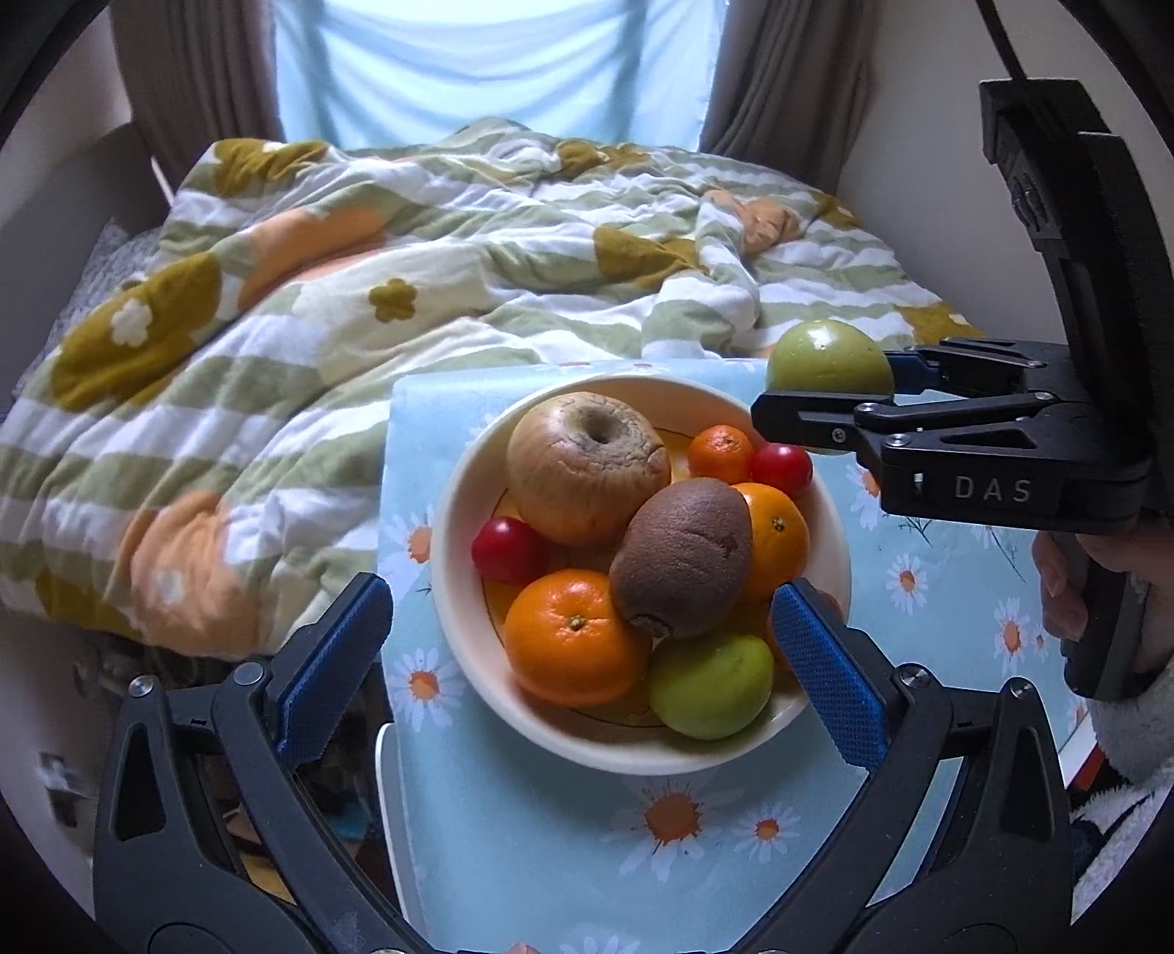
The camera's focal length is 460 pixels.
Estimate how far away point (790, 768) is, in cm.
16.4
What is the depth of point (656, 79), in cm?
101.9
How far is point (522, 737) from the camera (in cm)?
17.0
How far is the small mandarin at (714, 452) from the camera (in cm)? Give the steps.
Real span: about 3.4 cm
Opposite edges: (687, 449), (753, 458)
Span in pixels = sqrt((753 - 687)^2 + (458 - 449)^2) = 67 px
Depth = focal length * real span / span in pixels = 460 * 3.4 / 67 = 23.3 cm
